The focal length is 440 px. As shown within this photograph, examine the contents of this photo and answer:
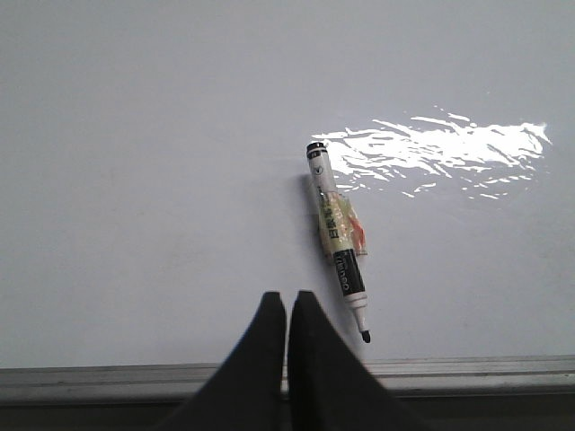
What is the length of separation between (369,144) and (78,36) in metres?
0.262

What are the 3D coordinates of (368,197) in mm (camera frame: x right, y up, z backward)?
(59, 0, -326)

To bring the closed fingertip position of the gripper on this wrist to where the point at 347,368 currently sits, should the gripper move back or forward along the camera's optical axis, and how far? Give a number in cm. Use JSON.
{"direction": "back", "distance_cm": 3.8}

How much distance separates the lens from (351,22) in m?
0.389

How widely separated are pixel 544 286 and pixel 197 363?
9.29 inches

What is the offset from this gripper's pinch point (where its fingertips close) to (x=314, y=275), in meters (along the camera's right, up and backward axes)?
(0.019, -0.020, -0.187)

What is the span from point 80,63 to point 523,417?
418 mm

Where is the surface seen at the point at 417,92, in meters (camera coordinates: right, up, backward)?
(0.105, 0.086, -0.362)

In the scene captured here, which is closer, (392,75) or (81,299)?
(81,299)

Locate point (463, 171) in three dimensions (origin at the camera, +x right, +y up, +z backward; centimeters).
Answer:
(13.2, 2.0, -33.5)

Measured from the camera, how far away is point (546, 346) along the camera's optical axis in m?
0.288

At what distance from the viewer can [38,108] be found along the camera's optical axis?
0.352m

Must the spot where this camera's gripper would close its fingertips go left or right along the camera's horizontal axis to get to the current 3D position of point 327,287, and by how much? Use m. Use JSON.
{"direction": "right", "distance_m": 0.027}

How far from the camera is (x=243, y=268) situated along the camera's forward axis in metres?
0.304

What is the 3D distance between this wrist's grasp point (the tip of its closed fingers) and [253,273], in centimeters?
18.9

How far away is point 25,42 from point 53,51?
0.088 feet

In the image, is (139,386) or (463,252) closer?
(139,386)

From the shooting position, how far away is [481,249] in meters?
0.312

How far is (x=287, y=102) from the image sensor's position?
35.6 cm

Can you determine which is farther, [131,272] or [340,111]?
[340,111]

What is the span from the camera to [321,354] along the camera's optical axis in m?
0.082

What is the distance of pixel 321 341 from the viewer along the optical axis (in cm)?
8.7

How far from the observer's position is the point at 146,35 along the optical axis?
1.251 ft

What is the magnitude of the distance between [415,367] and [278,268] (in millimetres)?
107

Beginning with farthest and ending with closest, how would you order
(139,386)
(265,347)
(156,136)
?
(156,136) → (139,386) → (265,347)

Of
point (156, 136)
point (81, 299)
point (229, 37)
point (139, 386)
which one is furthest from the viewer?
point (229, 37)

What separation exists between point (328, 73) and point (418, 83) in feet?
0.243
